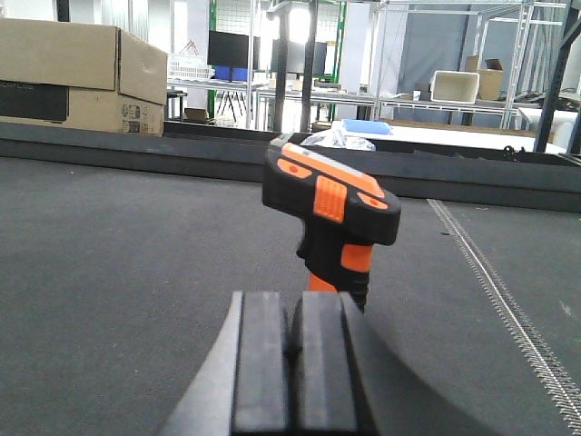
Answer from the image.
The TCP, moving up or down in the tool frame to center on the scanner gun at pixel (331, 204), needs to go 36 millimeters down.
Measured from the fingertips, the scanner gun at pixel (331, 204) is 183 millimeters away.
